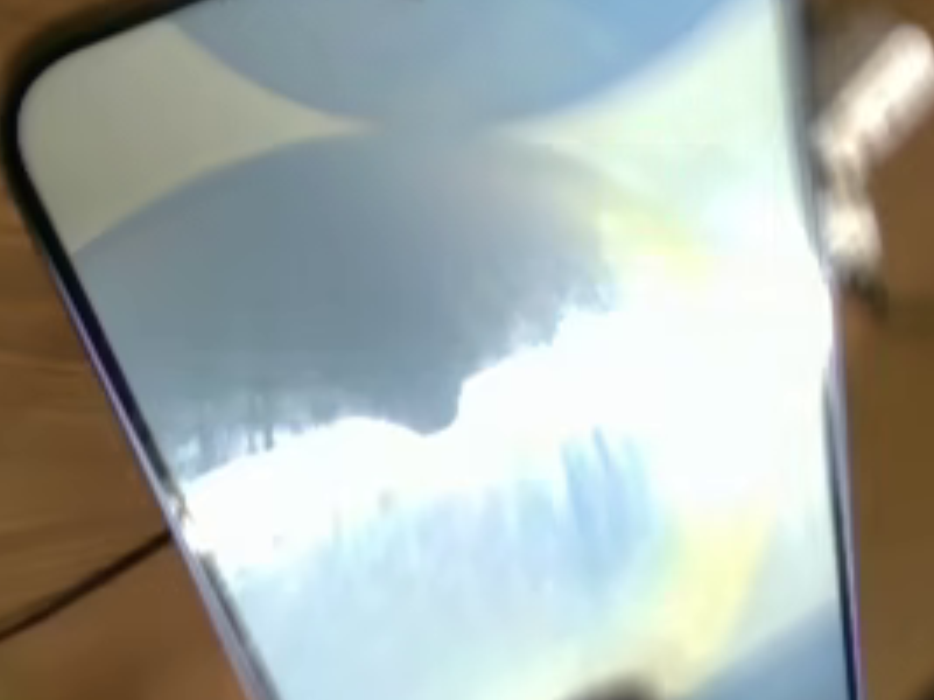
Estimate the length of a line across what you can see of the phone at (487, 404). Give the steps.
True size: about 7.0 cm
Edge pixels: (180, 548), (817, 250)
Apparent size = sqrt((817 - 180)^2 + (548 - 250)^2) = 703 px
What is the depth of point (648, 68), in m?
0.100
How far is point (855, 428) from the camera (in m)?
0.848
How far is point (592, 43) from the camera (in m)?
0.098
